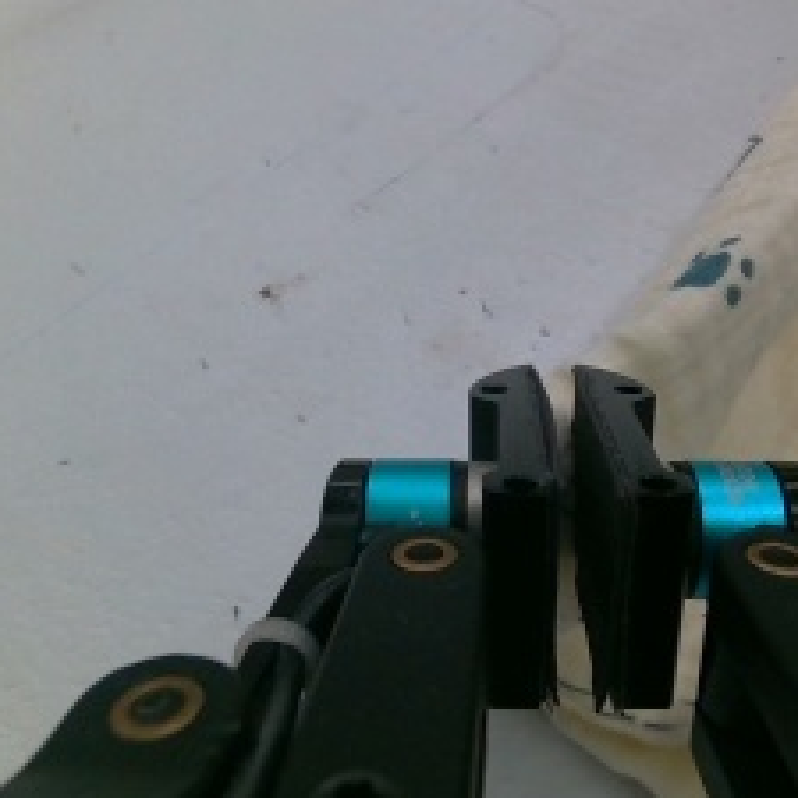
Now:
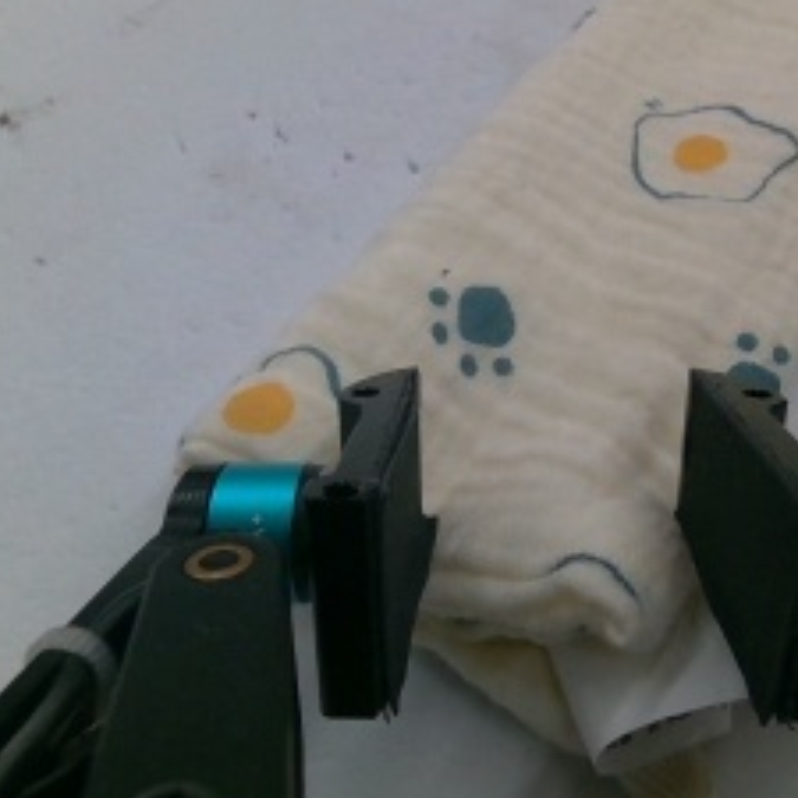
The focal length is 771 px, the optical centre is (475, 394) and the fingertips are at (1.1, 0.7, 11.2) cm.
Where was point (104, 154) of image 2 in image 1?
[346, 325]
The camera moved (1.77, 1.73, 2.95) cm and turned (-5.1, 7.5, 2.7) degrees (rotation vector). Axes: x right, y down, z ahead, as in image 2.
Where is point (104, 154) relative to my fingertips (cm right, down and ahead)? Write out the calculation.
In image 1: (346, 325)
Lens distortion: small
Without the rotation = (346, 325) rotated by (5.1, -7.5, -2.7) degrees = (232, 261)
Shift in x = 232 − 104 = 128 px
Pixels from centre = 232 − 475 = -243 px
Depth = (focal length × move right − pixels from centre × move ahead) / shift = (771 × 1.77 − (-243) × 2.95) / 128 = (1364.67 − (-716.85)) / 128 = 2081.52 / 128 = 16.3 cm
Right of the camera = (x − centre x) × depth / focal length = (104 − 475) × 16.3 / 771 = -7.8 cm
Down from the camera = (y − centre y) × depth / focal length = (154 − 394) × 16.3 / 771 = -5.1 cm
From the fingertips = (right, down, depth) − fingertips = (-7.8, -5.1, 16.3) − (1.1, 0.7, 11.2) = (-8.9, -5.8, 5.1) cm
If I closed now, would that point be between the fingertips? no
